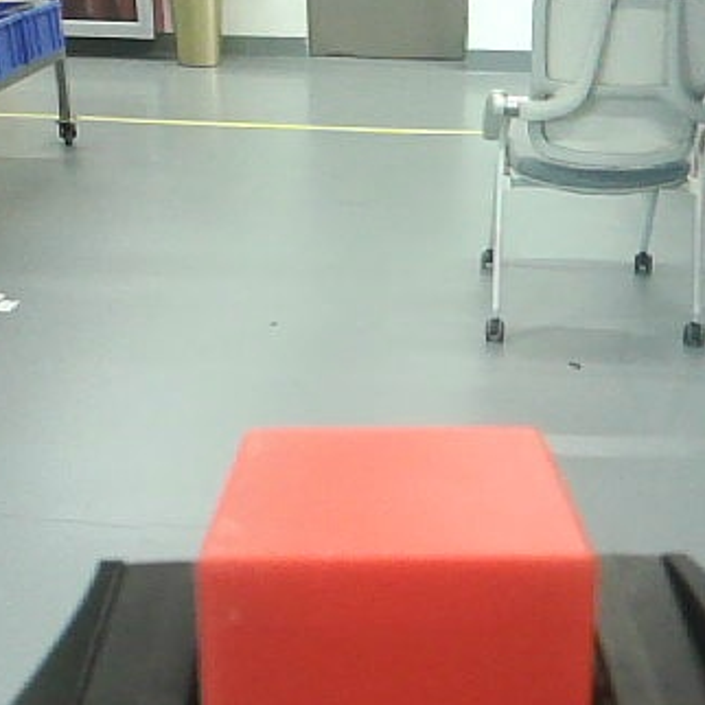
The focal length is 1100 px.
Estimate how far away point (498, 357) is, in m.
2.462
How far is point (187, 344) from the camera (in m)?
2.511
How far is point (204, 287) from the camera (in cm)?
283.1
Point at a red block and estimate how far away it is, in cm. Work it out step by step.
Location: (399, 576)
Edge pixels: (202, 660), (592, 660)
Apparent size = 592 - 202 = 390 px
Real size ≈ 3.2 cm
Distance from the camera = focal length * real size / apparent size = 1100 * 3.2 / 390 = 9.0 cm
